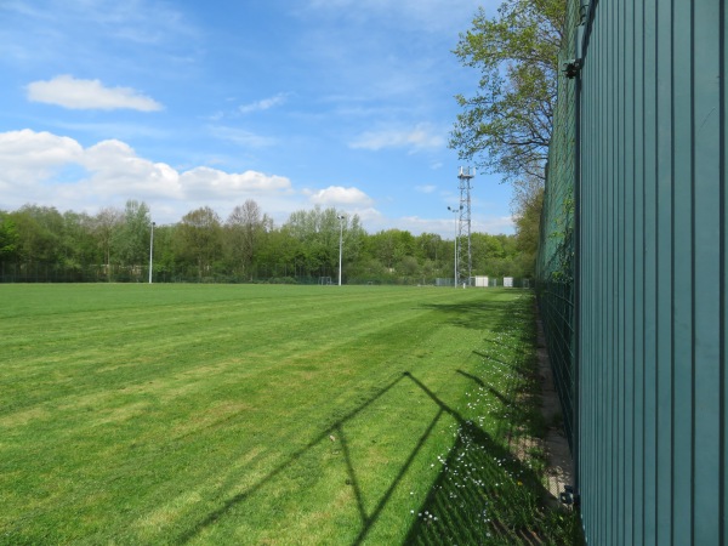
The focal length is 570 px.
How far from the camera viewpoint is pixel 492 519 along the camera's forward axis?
3.71m

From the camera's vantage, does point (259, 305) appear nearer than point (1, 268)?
Yes

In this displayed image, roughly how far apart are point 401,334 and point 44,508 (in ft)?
37.3

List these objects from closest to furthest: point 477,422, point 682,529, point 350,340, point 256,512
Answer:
point 682,529 < point 256,512 < point 477,422 < point 350,340

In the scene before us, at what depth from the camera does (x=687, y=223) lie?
1.21 metres

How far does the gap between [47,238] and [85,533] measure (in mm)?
84505

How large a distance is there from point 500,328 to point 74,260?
253ft

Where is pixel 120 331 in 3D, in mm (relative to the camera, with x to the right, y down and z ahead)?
(-6042, 1462, 14141)

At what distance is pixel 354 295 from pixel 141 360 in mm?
31655

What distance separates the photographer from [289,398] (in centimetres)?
716

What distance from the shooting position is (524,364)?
991 cm

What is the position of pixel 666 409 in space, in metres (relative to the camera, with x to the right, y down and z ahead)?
(0.73, 0.33, 1.37)

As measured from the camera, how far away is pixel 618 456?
208cm

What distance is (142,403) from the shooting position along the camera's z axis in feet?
22.5

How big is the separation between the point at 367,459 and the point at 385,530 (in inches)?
50.5

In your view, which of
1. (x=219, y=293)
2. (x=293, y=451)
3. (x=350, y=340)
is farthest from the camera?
(x=219, y=293)

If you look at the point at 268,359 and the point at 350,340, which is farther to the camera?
the point at 350,340

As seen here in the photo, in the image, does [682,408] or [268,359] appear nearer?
[682,408]

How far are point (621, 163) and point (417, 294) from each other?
45.4m

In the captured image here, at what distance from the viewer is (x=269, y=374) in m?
8.83

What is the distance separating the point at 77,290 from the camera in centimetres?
4022

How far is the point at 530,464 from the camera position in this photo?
4.80 metres

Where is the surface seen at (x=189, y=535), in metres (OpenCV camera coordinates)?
(-1.07, 1.62, 3.51)
